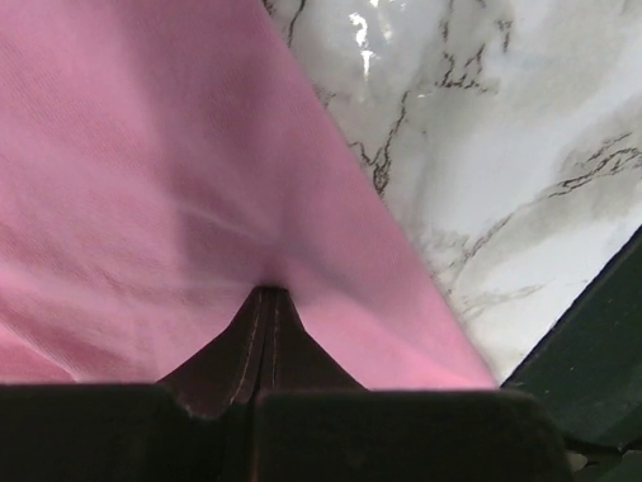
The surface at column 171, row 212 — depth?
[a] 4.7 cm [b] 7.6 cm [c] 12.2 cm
c
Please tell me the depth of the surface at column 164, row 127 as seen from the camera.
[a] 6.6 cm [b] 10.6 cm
b
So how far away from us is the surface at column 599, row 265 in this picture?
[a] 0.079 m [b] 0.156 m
b
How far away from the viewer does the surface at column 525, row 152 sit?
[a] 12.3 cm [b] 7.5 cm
a
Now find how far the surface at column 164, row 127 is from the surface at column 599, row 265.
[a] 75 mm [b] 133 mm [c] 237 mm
b
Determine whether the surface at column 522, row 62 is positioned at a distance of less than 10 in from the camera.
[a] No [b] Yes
b
